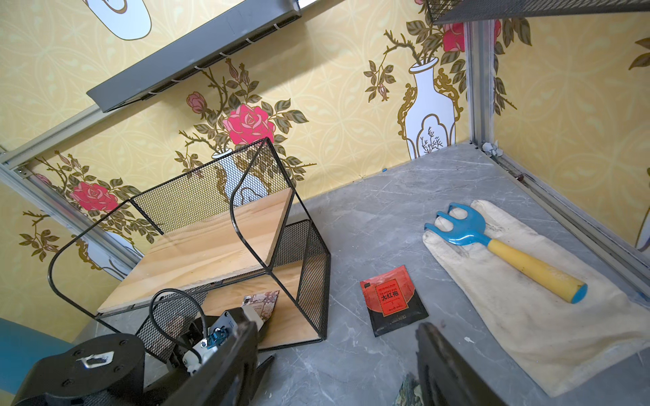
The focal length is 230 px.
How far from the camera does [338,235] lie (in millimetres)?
502

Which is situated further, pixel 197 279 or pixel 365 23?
pixel 365 23

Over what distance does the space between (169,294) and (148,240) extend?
655mm

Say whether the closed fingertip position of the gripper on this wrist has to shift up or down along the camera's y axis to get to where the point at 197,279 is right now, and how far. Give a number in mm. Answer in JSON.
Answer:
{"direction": "down", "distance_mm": 36}

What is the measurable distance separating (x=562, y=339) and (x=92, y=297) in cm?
110.3

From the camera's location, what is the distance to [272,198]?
0.377m

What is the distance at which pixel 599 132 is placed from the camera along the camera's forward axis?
12.58 inches

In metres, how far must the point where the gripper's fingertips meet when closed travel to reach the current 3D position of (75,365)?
0.212

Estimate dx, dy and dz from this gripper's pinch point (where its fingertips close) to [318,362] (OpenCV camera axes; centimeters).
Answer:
(-2.0, 15.8, 22.9)

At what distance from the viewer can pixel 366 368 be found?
296 mm

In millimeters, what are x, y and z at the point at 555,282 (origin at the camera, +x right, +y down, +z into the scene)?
(258, 84, 263)

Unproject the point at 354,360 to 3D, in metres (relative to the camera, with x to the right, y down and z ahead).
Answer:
(0.030, 0.197, 0.308)

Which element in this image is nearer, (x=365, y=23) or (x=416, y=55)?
(x=365, y=23)

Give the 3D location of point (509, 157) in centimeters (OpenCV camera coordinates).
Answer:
(41.6, -10.3, 53.7)

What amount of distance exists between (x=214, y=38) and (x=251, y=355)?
16.87 inches

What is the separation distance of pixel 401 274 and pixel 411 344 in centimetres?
9.8

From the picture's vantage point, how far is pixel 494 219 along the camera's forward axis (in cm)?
37.5

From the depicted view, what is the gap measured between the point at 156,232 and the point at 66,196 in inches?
9.66

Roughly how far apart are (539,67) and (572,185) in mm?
195

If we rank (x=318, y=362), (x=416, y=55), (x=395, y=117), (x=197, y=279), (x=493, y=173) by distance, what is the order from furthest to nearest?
(x=395, y=117) → (x=416, y=55) → (x=493, y=173) → (x=318, y=362) → (x=197, y=279)

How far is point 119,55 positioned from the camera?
0.497m

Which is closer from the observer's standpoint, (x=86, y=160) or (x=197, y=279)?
(x=197, y=279)

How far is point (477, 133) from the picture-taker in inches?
23.35

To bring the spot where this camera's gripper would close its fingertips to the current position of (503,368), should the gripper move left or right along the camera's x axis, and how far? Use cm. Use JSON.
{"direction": "right", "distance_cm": 18.5}

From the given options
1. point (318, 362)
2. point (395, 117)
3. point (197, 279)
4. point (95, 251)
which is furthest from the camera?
point (95, 251)

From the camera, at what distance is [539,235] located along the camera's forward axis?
0.323 metres

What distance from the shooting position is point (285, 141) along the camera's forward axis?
61.3 centimetres
